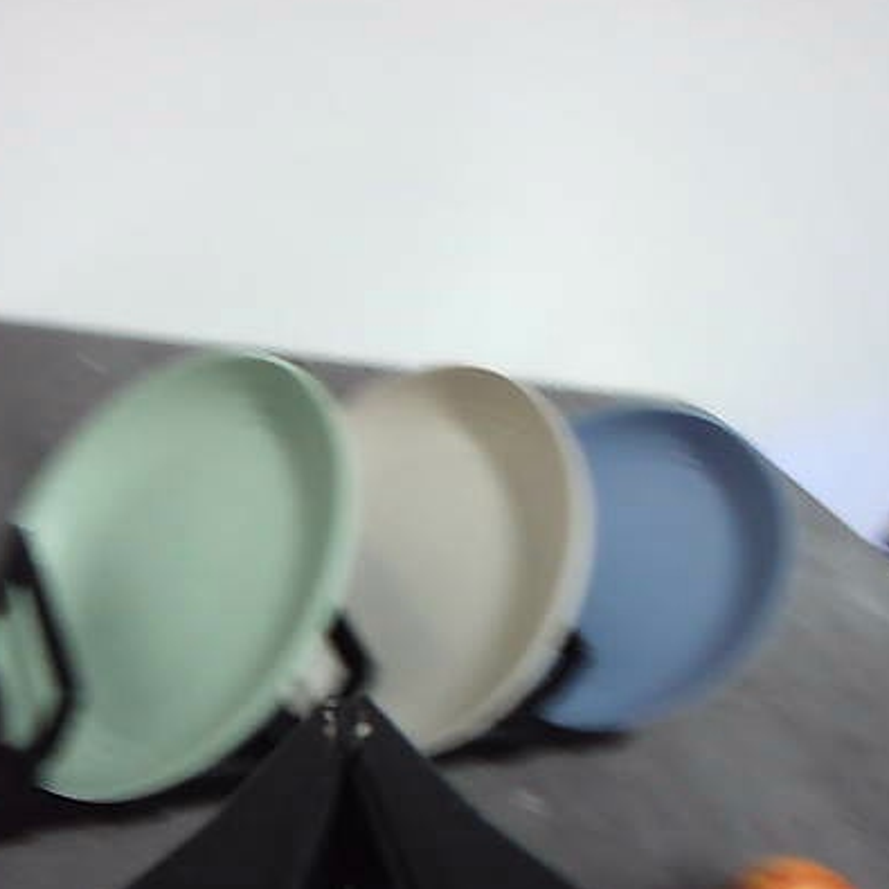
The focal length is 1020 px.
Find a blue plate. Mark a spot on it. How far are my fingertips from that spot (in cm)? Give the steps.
Where the fingertips would meet: at (352, 771), depth: about 12.3 cm
Blue plate: at (696, 536), depth: about 56.6 cm
Ahead = object depth - fingertip depth = 56.6 - 12.3 = 44.3 cm
Right of the fingertips: about 19.3 cm
Down from the fingertips: about -2.4 cm
Total distance = sqrt(ahead^2 + right^2 + down^2) = sqrt(44.3^2 + 19.3^2 + (-2.4)^2) = 48.4 cm
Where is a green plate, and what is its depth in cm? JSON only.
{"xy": [185, 523], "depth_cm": 46.3}
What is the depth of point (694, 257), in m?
1.047
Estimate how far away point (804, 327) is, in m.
1.206
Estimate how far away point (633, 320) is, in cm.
107.4
